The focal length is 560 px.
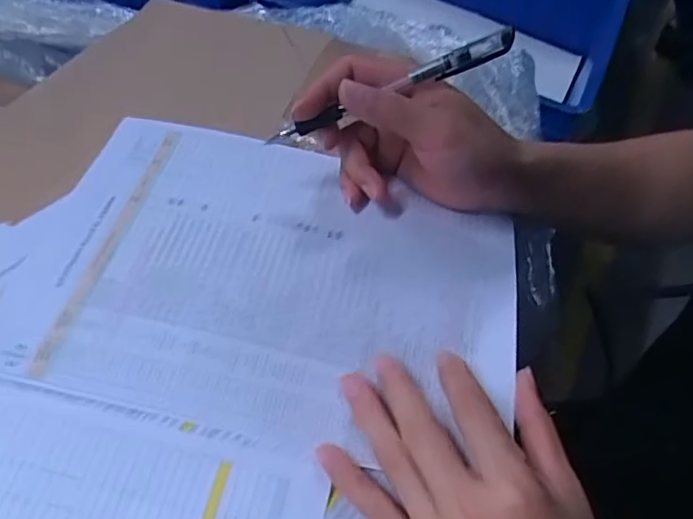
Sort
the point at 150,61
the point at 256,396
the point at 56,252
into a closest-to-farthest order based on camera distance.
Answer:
the point at 256,396
the point at 56,252
the point at 150,61

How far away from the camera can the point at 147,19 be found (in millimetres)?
553

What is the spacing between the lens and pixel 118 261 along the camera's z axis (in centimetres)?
34.5

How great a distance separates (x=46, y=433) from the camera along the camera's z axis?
0.282m

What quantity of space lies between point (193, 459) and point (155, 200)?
0.172 m

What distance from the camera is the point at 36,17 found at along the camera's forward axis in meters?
0.623

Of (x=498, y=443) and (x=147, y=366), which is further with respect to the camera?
(x=147, y=366)

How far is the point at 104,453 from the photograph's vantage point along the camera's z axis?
281 millimetres

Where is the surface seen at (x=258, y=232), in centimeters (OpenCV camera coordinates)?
(-5.7, -1.7, 36.4)

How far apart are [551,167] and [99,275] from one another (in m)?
0.293

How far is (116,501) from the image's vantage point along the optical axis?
0.271 meters

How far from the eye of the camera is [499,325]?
0.337m

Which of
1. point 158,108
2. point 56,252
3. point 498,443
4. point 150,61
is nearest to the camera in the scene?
point 498,443

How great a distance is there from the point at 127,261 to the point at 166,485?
137 mm

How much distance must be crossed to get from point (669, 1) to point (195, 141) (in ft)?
6.804

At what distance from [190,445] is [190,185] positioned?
0.576 ft

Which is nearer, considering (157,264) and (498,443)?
(498,443)

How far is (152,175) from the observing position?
38.4 centimetres

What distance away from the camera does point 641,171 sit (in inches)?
16.22

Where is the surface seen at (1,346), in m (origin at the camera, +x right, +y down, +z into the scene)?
(-0.186, 0.047, 0.304)

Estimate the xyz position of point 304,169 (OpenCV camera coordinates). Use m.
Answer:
(-0.029, -0.063, 0.397)

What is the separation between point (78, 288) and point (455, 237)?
23.7 centimetres
